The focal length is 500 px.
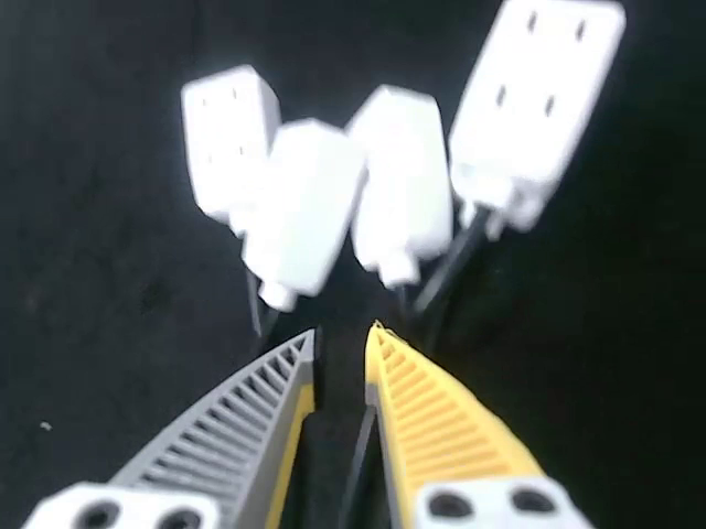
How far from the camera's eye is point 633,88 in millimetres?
160

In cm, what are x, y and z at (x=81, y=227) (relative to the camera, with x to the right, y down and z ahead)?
(-10.8, -1.3, 20.9)

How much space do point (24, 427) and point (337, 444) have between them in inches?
4.79

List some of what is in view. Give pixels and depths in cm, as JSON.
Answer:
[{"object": "socket blocks", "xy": [402, 183], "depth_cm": 14.3}]

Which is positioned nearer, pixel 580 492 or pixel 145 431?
pixel 580 492

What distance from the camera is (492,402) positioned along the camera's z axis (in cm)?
14.5

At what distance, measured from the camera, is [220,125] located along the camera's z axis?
17.6 cm

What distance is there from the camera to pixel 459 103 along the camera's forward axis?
176 mm

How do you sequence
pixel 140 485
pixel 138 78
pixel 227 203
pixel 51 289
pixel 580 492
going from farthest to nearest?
pixel 138 78
pixel 51 289
pixel 227 203
pixel 580 492
pixel 140 485

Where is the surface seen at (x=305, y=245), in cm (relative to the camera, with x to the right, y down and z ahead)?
(-1.1, -0.4, 14.9)

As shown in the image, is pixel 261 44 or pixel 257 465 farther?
pixel 261 44

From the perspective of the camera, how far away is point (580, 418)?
0.450ft

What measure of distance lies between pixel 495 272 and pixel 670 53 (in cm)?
9.1

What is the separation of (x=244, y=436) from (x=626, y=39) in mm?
170

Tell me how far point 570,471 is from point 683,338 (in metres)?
0.05

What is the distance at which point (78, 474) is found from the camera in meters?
0.17

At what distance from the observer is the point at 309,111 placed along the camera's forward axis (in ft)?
0.64

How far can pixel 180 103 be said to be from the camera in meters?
0.21
